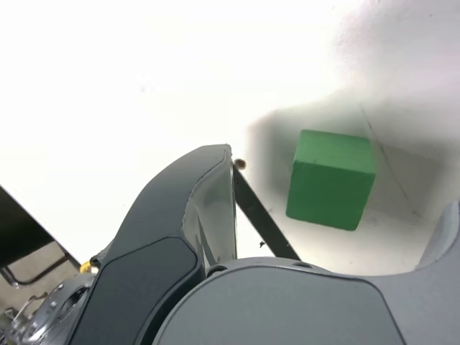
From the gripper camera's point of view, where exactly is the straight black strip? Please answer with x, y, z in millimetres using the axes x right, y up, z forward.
(16, -23, 222)

